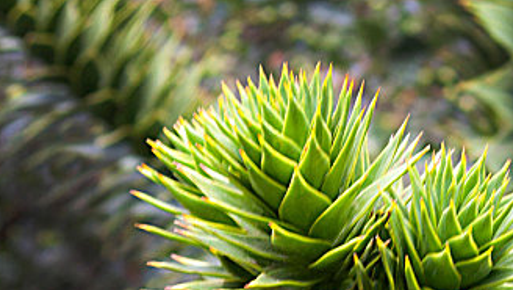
Q: What's the actual width across the succulent-like rosette near (280, 177)? Tell me briefly.
A: Close to 95 millimetres.
